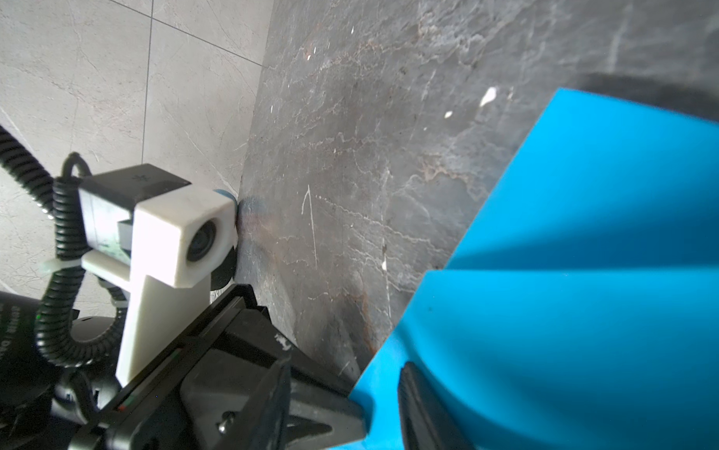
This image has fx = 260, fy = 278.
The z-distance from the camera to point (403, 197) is 4.9 inches.
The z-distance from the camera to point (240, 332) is 5.3 inches.
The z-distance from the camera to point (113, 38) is 16.2 inches.
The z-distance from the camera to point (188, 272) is 3.7 inches.
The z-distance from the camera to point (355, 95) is 6.8 inches.
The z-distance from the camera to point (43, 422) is 5.5 inches.
